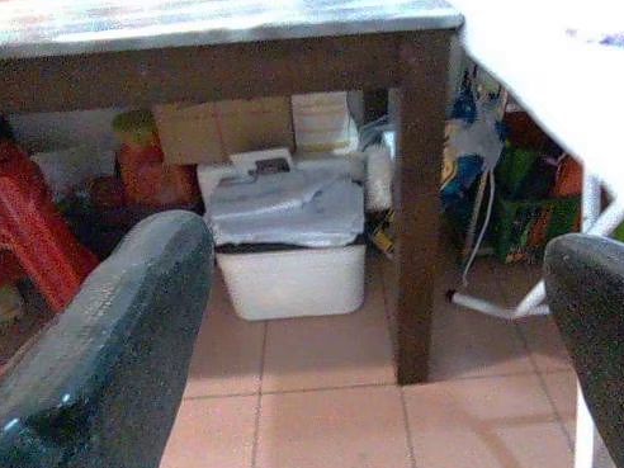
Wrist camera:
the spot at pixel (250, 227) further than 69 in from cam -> no
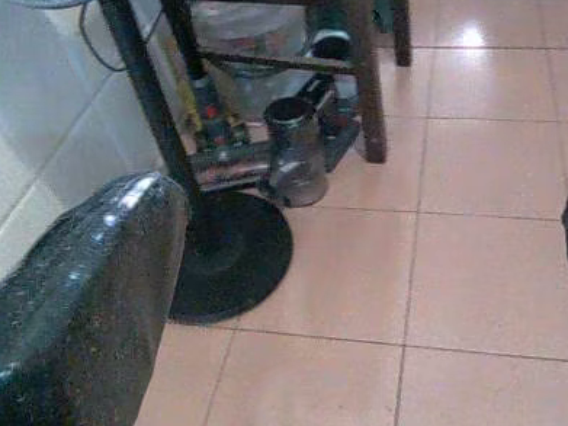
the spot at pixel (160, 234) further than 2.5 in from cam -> yes
